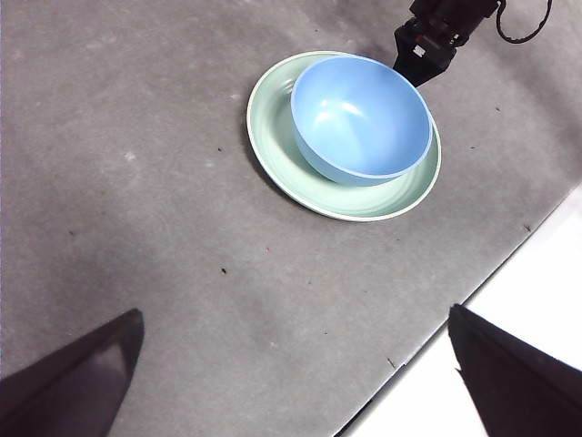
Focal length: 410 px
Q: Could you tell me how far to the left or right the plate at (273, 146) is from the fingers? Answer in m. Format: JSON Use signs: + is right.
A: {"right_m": -0.025}
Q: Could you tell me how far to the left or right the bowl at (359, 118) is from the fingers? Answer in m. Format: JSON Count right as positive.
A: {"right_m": 0.065}
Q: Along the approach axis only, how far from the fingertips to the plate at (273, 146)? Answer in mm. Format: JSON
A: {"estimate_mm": 293}
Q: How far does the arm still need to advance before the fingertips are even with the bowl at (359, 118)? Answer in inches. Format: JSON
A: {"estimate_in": 13.6}
